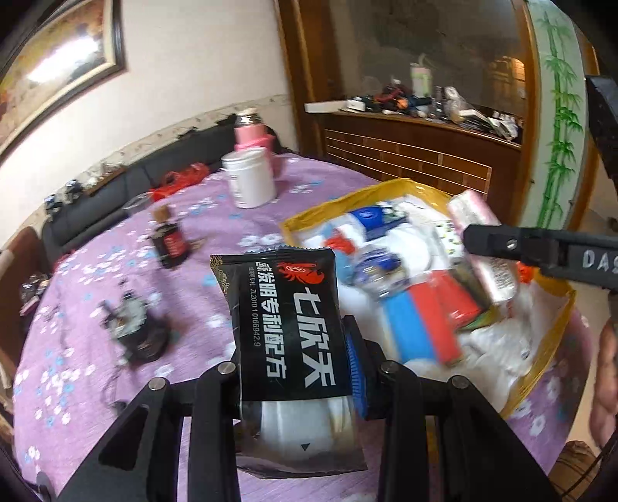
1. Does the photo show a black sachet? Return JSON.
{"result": true}
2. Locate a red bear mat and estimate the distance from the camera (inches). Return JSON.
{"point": null, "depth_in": null}
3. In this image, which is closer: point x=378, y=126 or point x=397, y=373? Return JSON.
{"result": "point x=397, y=373"}
